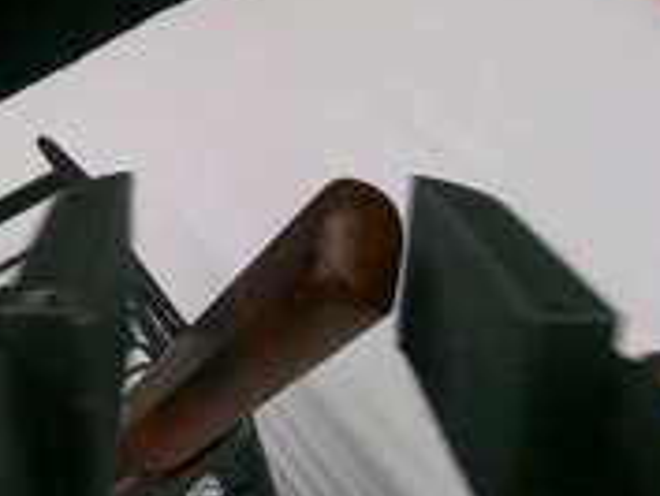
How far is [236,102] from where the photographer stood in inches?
14.84

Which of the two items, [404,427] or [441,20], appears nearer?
[404,427]

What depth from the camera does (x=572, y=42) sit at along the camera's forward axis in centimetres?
38.3

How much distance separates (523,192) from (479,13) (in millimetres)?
118

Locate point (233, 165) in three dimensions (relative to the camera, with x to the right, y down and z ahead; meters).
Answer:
(-0.043, -0.036, 0.352)

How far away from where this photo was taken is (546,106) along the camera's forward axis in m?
0.359

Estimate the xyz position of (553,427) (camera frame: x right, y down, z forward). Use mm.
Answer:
(19, 15, 75)

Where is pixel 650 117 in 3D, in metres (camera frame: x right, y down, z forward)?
(0.128, -0.054, 0.351)

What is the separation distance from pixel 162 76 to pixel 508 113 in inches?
6.45

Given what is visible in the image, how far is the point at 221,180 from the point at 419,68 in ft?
0.354

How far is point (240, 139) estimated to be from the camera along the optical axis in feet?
1.185

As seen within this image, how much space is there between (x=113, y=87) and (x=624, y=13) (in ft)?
0.799

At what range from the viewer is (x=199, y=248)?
324mm

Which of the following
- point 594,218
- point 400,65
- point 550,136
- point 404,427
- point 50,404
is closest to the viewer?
point 50,404

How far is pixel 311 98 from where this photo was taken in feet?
1.230

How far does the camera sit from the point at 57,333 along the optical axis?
0.227ft

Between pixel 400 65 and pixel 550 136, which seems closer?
pixel 550 136

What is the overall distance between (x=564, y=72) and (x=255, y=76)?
138mm

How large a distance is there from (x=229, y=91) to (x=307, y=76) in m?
0.038

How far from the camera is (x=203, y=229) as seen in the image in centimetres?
33.1

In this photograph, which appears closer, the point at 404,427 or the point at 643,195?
the point at 404,427

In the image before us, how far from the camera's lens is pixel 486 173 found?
338 millimetres

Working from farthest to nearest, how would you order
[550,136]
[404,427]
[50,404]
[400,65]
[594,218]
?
[400,65]
[550,136]
[594,218]
[404,427]
[50,404]
